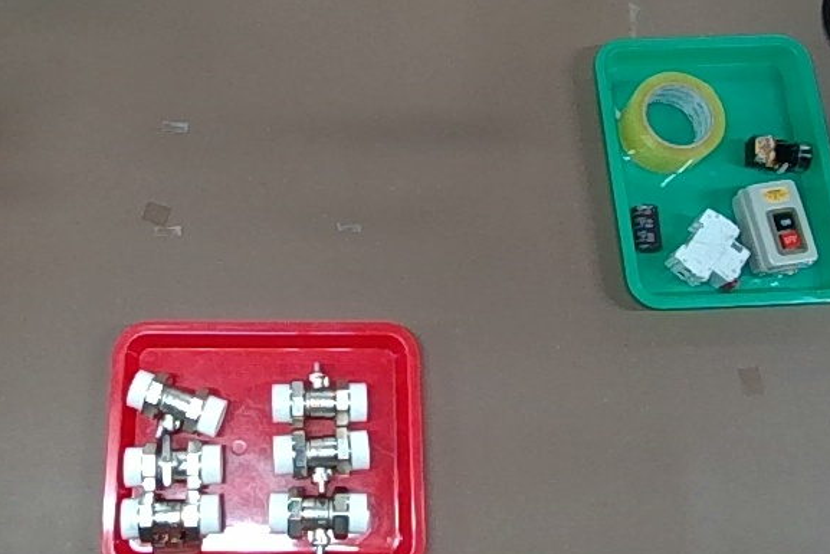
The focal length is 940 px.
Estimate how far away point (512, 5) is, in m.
1.198
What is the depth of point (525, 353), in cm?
105.7
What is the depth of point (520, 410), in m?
1.036
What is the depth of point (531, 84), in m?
1.165
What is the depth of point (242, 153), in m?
1.137
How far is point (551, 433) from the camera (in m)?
1.028
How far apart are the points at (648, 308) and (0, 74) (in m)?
0.823
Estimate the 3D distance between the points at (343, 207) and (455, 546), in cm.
39.2
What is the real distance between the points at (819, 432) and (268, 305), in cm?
62.1
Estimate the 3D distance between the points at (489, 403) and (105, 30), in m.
0.650
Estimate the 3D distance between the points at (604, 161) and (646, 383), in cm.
26.0
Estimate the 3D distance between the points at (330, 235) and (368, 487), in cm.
28.5
